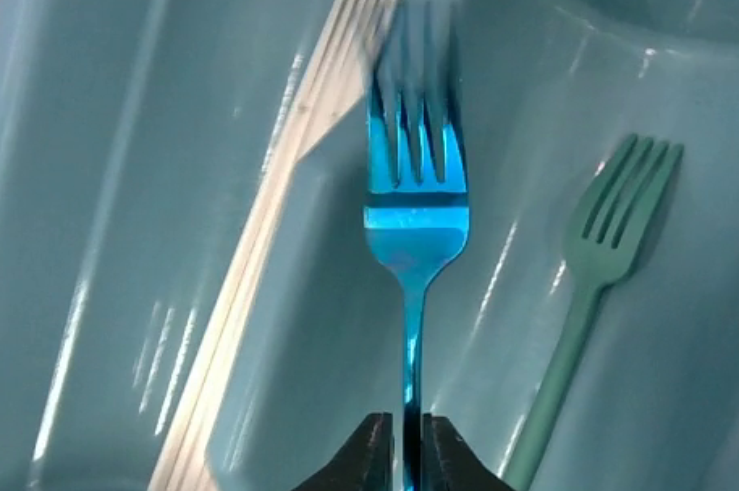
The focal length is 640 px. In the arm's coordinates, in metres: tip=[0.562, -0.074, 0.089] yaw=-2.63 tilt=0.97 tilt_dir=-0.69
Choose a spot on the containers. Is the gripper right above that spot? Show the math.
Containers: pixel (86, 151)
Going straight down, the gripper lands at: (512, 406)
Error right in the picture ≈ -0.139 m
Error up in the picture ≈ 0.093 m
Picture right, in the arm's axes = (cos(yaw), sin(yaw)) = (cos(-2.63), sin(-2.63)) = (-0.872, -0.490)
Picture up, in the arm's axes = (-sin(yaw), cos(yaw)) = (0.490, -0.872)
Move = error right × picture right + error up × picture up = -0.139 × (-0.872, -0.490) + 0.093 × (0.490, -0.872) = (0.167, -0.013) m
Goal = tip + move = (0.562, -0.074) + (0.167, -0.013) = (0.729, -0.087) m
Length of the move = √(0.167² + (-0.013)²) = 0.168 m
Lined up (within 0.02 m)? 0.168 ≥ 0.02, so no
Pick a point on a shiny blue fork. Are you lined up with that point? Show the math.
Shiny blue fork: pixel (413, 214)
Going straight down, the gripper lands at: (512, 406)
Error right in the picture ≈ 0.004 m
Error up in the picture ≈ 0.050 m
Picture right, in the arm's axes = (cos(yaw), sin(yaw)) = (cos(-2.63), sin(-2.63)) = (-0.872, -0.490)
Picture up, in the arm's axes = (-sin(yaw), cos(yaw)) = (0.490, -0.872)
Move = error right × picture right + error up × picture up = 0.004 × (-0.872, -0.490) + 0.050 × (0.490, -0.872) = (0.021, -0.046) m
Goal = tip + move = (0.562, -0.074) + (0.021, -0.046) = (0.583, -0.120) m
Length of the move = √(0.021² + (-0.046)²) = 0.051 m
Lined up (within 0.02 m)? 0.051 ≥ 0.02, so no
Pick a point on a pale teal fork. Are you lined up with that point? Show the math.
Pale teal fork: pixel (605, 247)
Going straight down, the gripper lands at: (512, 406)
Error right in the picture ≈ 0.033 m
Error up in the picture ≈ 0.049 m
Picture right, in the arm's axes = (cos(yaw), sin(yaw)) = (cos(-2.63), sin(-2.63)) = (-0.872, -0.490)
Picture up, in the arm's axes = (-sin(yaw), cos(yaw)) = (0.490, -0.872)
Move = error right × picture right + error up × picture up = 0.033 × (-0.872, -0.490) + 0.049 × (0.490, -0.872) = (-0.005, -0.059) m
Goal = tip + move = (0.562, -0.074) + (-0.005, -0.059) = (0.557, -0.133) m
Length of the move = √((-0.005)² + (-0.059)²) = 0.059 m
Lined up (within 0.02 m)? 0.059 ≥ 0.02, so no
